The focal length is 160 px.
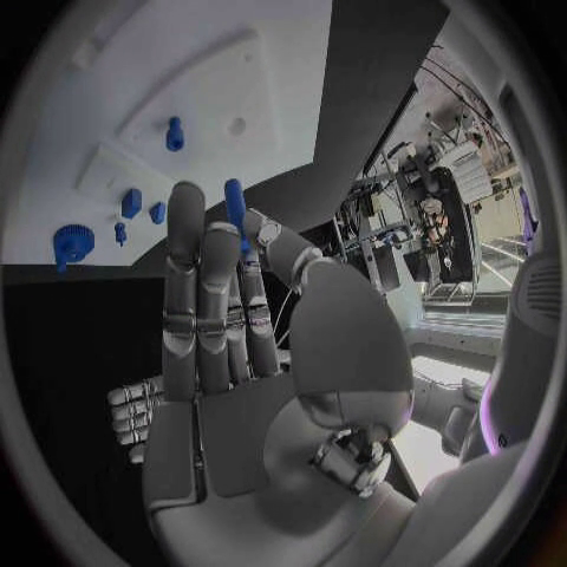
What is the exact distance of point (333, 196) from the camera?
1.204 ft

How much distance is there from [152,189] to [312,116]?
17.6cm

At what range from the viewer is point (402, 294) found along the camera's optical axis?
2945 mm

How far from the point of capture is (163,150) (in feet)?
0.313

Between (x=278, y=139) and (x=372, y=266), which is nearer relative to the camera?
(x=278, y=139)

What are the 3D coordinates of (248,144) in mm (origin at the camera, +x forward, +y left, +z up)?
(137, 31, 113)

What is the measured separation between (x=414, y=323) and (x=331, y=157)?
417.3cm

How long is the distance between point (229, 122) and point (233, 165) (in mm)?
57

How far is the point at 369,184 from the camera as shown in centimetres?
108.0

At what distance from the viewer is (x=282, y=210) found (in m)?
0.359

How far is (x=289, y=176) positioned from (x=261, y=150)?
3.47 inches

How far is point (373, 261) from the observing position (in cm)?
113.0

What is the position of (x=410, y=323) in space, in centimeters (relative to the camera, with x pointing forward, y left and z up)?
(293.2, -308.1, -74.5)

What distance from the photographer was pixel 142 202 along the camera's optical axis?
13.0 centimetres

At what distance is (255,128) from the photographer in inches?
4.72

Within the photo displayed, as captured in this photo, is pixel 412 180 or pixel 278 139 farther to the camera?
pixel 412 180

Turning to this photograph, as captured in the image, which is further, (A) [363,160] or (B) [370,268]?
(B) [370,268]

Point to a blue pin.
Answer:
(235,204)
